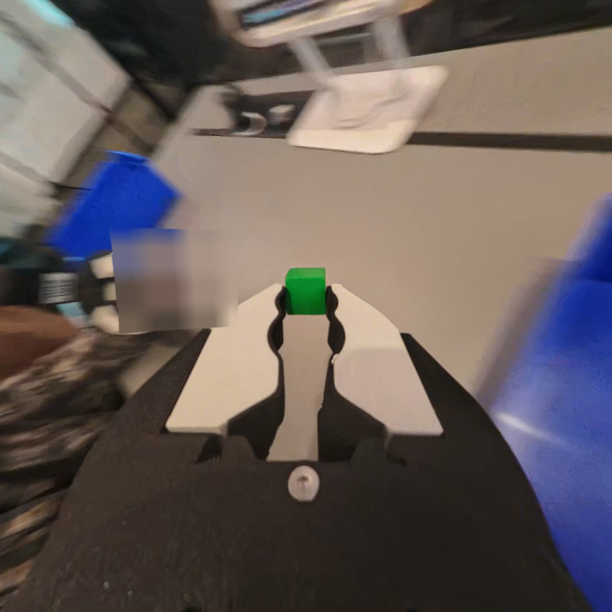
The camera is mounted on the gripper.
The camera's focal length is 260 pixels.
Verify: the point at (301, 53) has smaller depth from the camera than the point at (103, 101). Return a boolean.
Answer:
true
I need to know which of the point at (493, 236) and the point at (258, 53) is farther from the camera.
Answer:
The farther one is the point at (258, 53).
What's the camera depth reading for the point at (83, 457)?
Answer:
Depth: 424 millimeters.
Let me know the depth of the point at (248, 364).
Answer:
Estimated at 80 millimeters.
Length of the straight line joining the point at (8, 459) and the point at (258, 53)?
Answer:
I'd say 3198 millimeters.
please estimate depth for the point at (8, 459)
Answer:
Looks like 376 millimeters.
